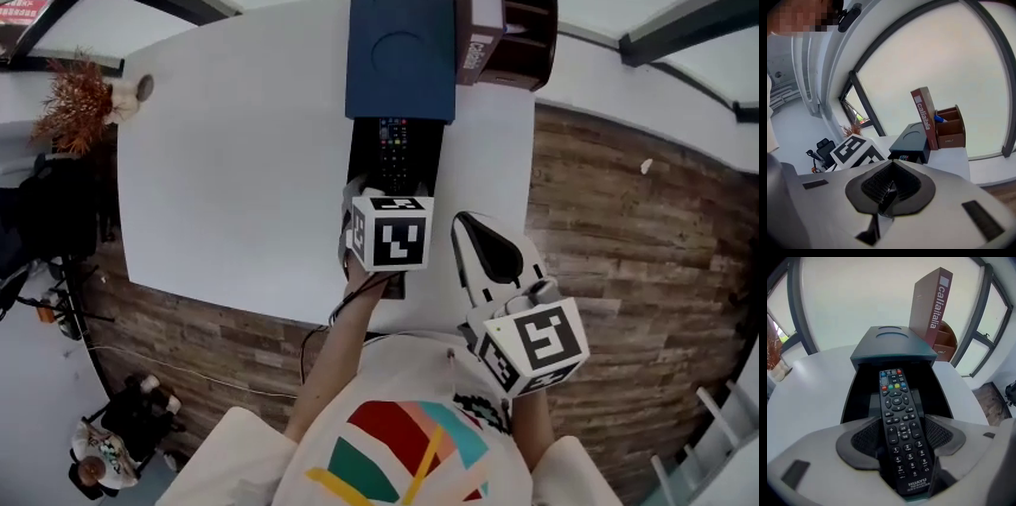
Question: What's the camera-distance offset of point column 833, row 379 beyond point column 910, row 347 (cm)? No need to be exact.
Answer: Point column 833, row 379 is 4 cm farther back.

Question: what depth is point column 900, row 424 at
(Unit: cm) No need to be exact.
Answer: 8 cm.

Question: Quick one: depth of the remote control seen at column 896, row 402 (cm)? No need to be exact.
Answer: Estimated at 10 cm.

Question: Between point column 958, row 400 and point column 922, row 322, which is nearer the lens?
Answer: Point column 958, row 400, I think.

